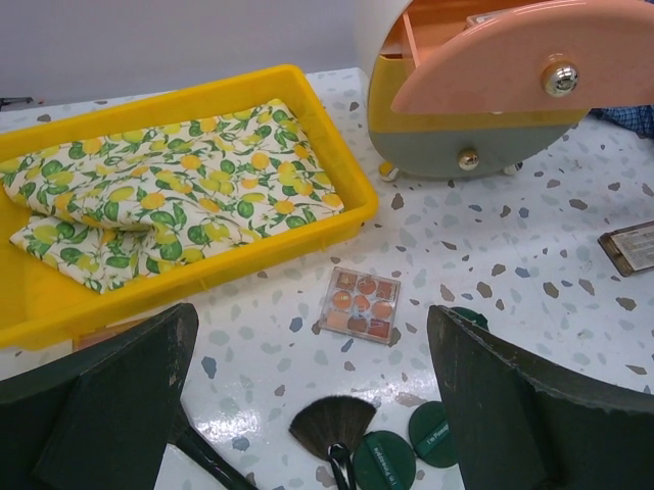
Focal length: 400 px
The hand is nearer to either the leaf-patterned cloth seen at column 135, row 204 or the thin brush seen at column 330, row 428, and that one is the thin brush.
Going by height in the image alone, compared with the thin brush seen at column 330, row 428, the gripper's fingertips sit higher.
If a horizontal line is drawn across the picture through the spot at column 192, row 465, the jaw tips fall above it.
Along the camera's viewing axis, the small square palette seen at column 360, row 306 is 0.392 m out.
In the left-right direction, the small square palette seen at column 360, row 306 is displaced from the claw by 0.035 m right.
